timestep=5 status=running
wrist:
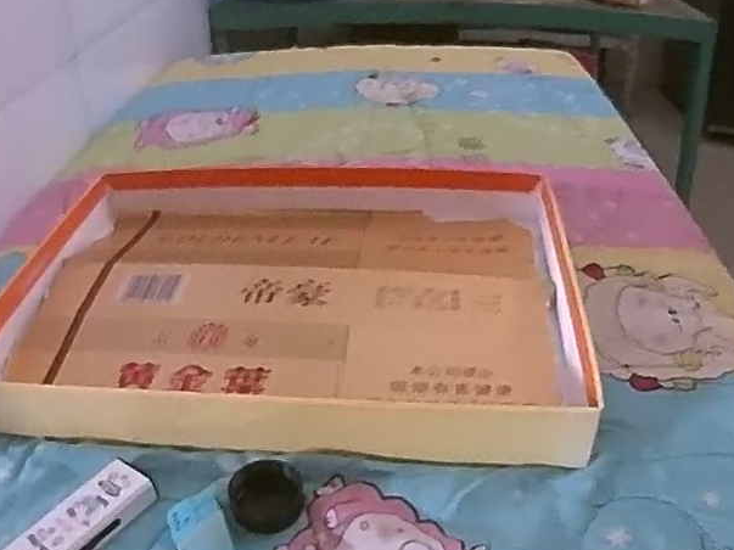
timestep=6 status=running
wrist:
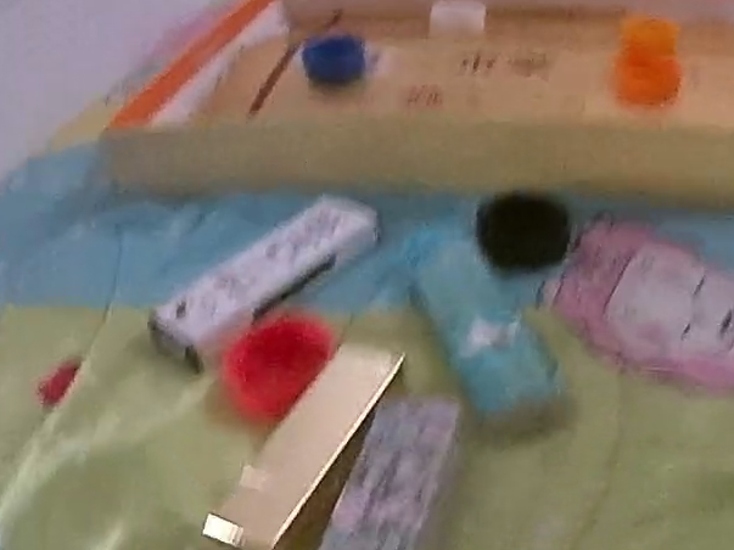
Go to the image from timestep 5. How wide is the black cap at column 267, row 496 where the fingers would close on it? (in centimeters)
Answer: A grasp on the black cap at column 267, row 496 requires a jaw opening of about 3.2 cm.
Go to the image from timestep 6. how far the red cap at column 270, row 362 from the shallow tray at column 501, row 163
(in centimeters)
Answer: The red cap at column 270, row 362 and the shallow tray at column 501, row 163 are 10.8 cm apart.
